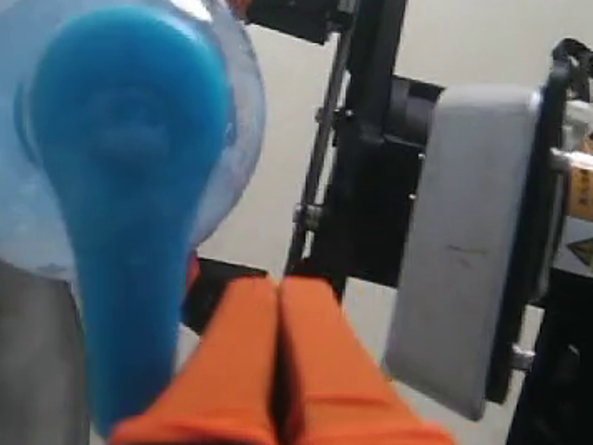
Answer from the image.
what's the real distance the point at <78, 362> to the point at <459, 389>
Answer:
~0.201 meters
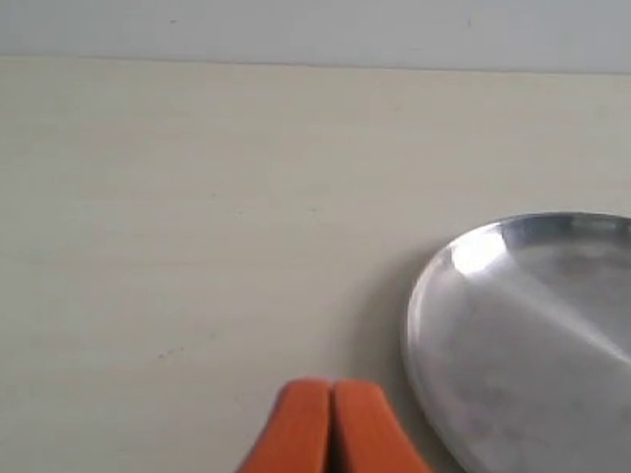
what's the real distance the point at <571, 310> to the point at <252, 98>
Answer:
~0.297 meters
